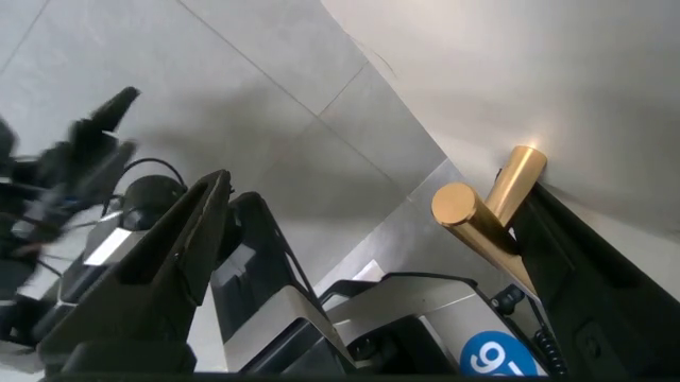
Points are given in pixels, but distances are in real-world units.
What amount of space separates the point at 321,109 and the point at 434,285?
0.37 metres

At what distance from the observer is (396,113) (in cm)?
72.5

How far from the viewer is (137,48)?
487 mm

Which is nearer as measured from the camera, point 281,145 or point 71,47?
point 71,47

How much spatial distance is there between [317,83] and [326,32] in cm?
8.5

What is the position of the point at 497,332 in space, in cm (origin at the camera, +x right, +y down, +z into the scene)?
(22.3, 20.1, 48.9)

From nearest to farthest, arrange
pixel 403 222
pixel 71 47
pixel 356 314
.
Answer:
pixel 71 47
pixel 356 314
pixel 403 222

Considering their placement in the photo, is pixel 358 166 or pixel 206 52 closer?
pixel 206 52

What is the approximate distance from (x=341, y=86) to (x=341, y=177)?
21.6cm

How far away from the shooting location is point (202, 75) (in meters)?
0.54

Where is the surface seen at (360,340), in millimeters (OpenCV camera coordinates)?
(37, 262, 607)

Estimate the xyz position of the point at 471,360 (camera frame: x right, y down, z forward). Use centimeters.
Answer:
(18.8, 24.4, 49.7)

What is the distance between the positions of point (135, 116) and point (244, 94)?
0.17 metres

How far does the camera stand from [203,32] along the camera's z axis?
50.2 cm

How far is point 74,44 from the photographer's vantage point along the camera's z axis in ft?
1.51

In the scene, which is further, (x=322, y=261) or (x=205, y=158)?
(x=322, y=261)

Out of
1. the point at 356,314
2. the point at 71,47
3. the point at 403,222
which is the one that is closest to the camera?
the point at 71,47

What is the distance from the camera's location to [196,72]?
0.53 metres

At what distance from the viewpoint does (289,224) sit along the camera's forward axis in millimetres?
816

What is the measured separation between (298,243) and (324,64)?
451 mm

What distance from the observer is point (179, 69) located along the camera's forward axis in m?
0.52

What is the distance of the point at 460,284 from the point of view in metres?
0.54

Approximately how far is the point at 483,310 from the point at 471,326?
0.03 meters
